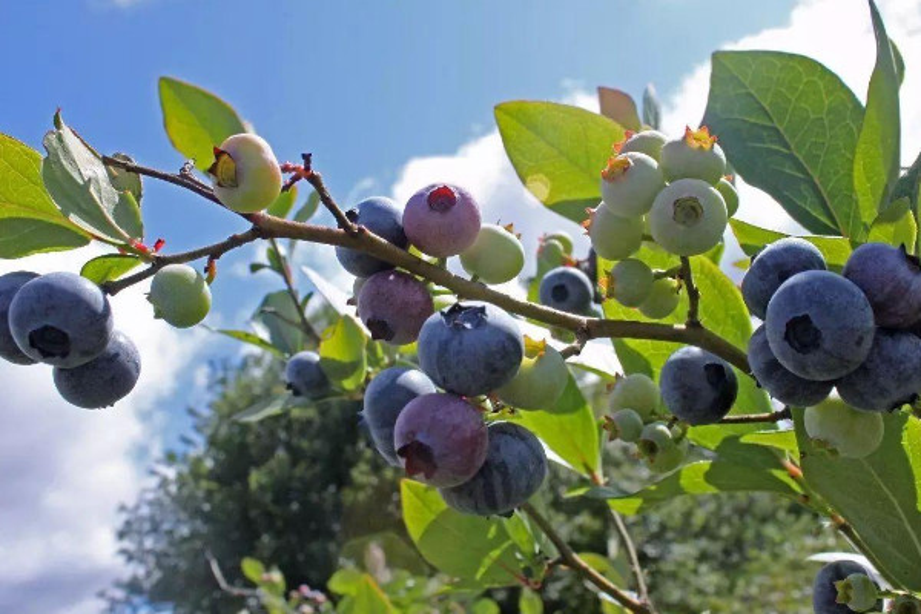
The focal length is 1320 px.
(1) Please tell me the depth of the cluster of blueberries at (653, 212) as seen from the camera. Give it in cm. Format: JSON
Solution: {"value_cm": 18.8}
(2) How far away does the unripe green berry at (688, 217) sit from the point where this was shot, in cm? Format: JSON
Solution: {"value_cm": 18.5}
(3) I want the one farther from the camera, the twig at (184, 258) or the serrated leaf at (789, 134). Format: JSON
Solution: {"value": "serrated leaf"}
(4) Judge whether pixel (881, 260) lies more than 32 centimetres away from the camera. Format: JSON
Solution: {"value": false}
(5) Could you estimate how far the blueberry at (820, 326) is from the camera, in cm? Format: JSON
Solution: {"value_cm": 15.6}
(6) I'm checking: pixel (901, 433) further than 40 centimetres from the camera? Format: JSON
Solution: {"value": false}
